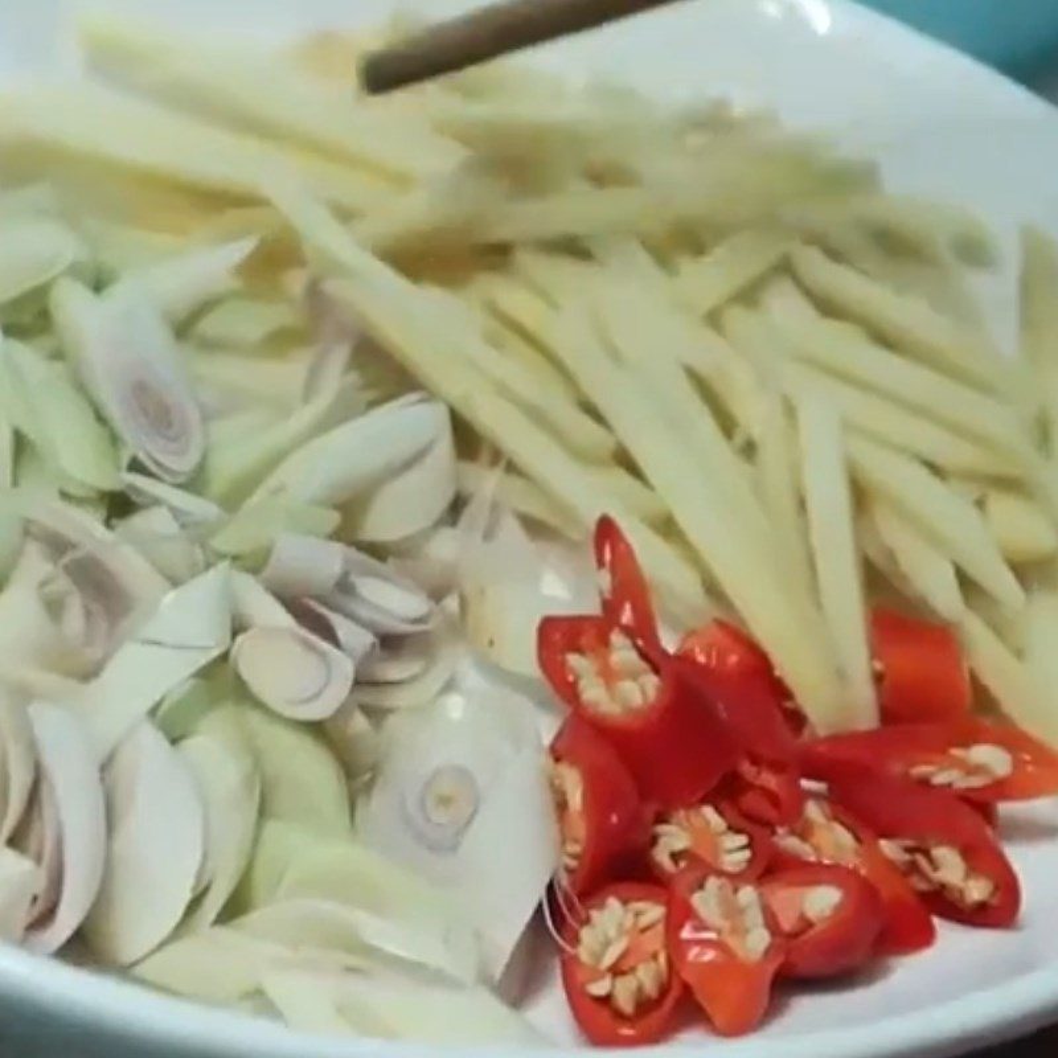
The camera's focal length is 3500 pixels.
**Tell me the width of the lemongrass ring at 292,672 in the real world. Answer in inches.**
Maybe 0.4 inches.

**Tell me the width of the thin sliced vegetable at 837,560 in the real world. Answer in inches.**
Maybe 0.2 inches.

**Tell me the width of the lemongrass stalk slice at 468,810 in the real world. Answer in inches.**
Maybe 0.9 inches.

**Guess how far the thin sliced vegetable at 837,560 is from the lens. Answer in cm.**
It's roughly 44.0 centimeters from the lens.

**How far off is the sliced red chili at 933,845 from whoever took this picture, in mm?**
Around 409 millimeters.

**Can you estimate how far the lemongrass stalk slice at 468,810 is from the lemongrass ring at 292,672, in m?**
I'd say 0.026 meters.

